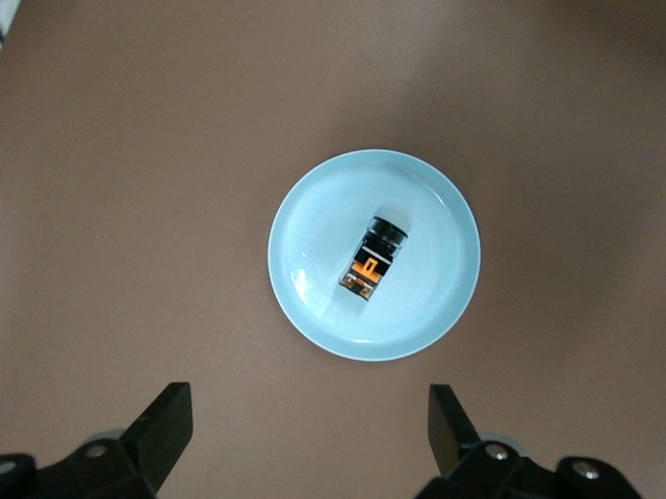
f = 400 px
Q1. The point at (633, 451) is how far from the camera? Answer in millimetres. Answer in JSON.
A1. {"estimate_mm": 382}

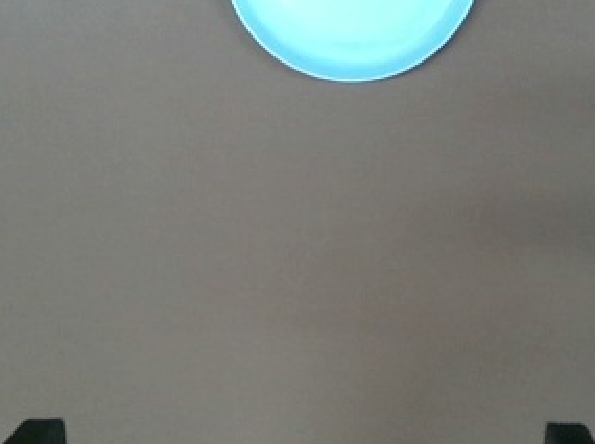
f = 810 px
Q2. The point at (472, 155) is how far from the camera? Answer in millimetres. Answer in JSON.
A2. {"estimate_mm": 604}

